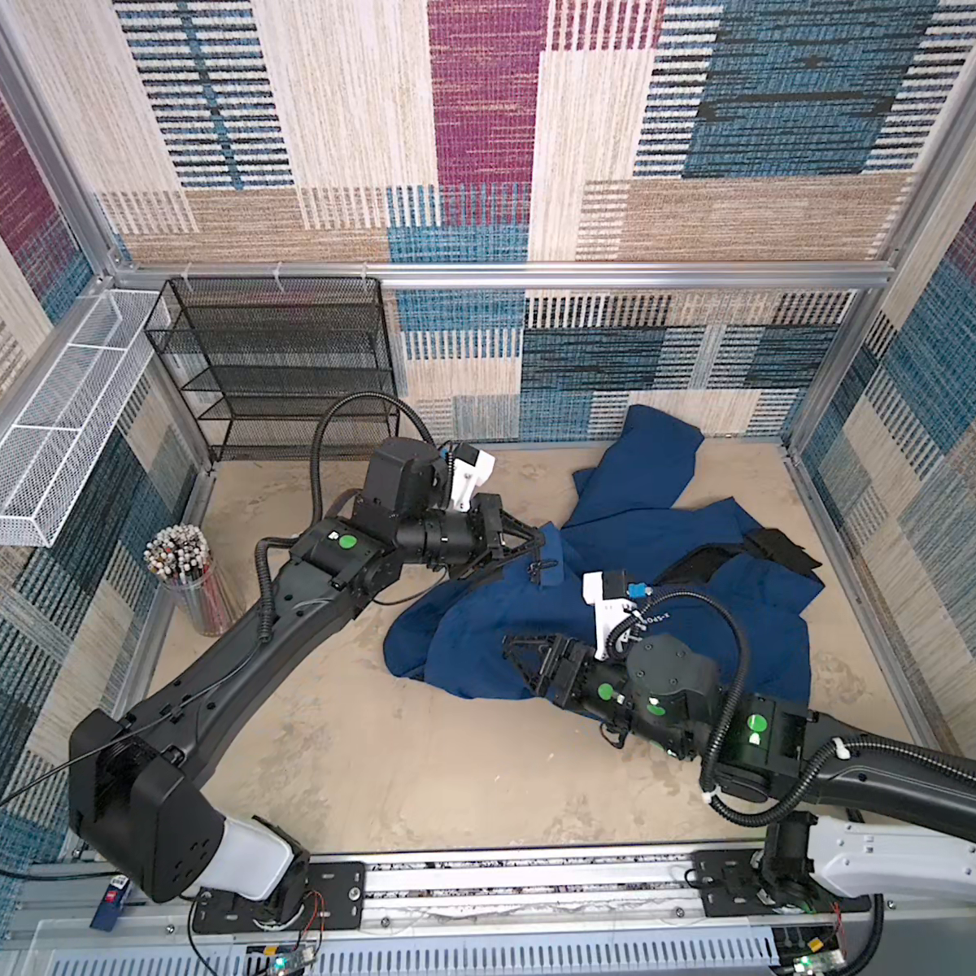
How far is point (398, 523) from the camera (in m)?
0.576
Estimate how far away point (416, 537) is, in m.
0.616
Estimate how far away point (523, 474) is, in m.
1.180
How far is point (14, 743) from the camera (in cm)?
75.5
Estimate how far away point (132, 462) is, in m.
1.019
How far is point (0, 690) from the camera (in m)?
0.736
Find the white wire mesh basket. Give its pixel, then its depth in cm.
(22, 496), 71.2 cm
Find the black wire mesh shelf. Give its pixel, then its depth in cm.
(267, 368), 111.9 cm
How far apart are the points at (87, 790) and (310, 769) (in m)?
0.454
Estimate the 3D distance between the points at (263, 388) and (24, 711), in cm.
63.4
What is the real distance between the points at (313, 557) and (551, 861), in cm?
52.9
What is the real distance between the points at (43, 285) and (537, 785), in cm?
93.9
